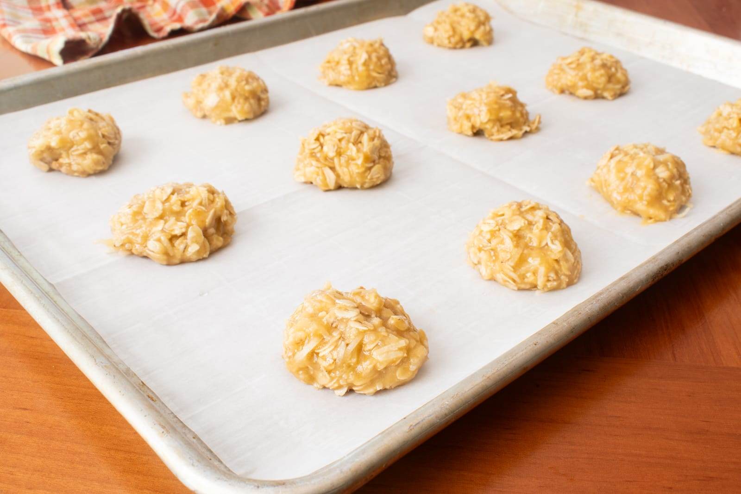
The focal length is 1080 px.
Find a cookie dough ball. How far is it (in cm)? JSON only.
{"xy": [353, 341], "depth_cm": 36.3}
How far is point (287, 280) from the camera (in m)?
0.42
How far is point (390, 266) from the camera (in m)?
0.43
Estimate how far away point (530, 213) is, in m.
0.42
